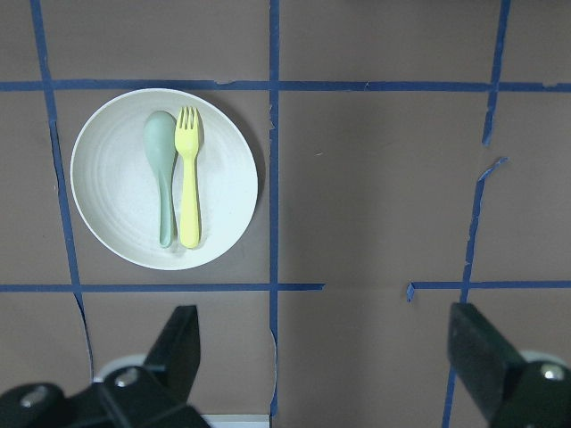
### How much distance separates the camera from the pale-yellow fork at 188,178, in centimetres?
Around 46.0 centimetres.

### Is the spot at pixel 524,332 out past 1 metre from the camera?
No

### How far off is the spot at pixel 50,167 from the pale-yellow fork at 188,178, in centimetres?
It's about 15.8 centimetres.

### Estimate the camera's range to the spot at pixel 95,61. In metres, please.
I'd estimate 0.435 metres.

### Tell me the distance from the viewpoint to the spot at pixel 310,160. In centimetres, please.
I'd say 47.2 centimetres.

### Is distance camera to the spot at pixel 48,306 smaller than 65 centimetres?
Yes

